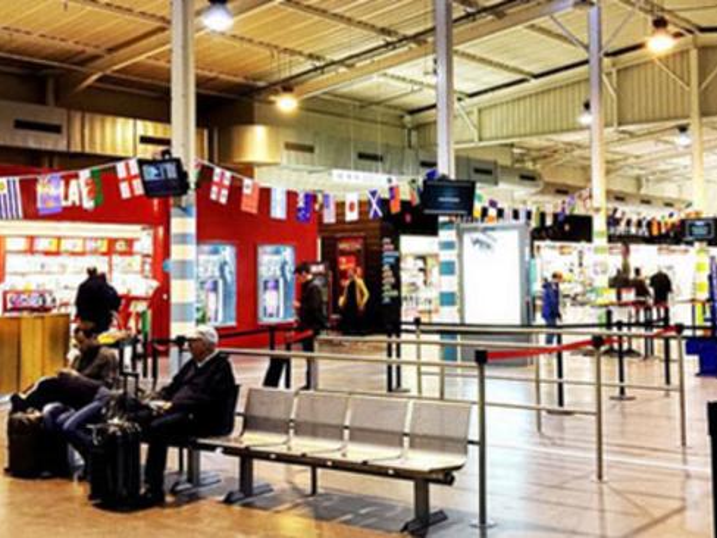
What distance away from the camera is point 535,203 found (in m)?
25.5

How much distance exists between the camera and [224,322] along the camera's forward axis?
53.6 ft

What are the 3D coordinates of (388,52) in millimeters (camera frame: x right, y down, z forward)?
(567, -4061, 15251)

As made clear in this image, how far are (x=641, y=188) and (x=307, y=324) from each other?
23.5 metres

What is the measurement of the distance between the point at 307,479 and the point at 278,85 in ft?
39.3

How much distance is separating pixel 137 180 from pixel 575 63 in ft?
35.9

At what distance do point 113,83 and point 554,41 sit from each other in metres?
8.74

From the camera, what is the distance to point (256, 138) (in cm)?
1651

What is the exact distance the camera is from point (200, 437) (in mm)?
5508

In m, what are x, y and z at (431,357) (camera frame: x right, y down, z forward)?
(1.16, 1.42, 12.93)

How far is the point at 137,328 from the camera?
14.6 metres

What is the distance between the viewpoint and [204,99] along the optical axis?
17.5 meters

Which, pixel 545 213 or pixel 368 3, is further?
pixel 545 213

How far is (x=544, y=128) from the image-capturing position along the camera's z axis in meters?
19.1

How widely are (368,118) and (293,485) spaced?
1510cm

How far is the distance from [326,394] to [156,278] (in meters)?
10.6

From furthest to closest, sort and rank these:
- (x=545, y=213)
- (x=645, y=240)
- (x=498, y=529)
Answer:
(x=645, y=240)
(x=545, y=213)
(x=498, y=529)

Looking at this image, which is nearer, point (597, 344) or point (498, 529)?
point (498, 529)

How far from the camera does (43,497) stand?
5.66 metres

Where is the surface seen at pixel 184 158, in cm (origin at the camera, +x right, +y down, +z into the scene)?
(-198, -126, 940)

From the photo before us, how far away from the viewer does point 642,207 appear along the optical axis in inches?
1165

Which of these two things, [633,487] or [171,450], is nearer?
[633,487]

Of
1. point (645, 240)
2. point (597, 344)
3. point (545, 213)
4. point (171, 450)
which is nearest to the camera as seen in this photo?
point (597, 344)
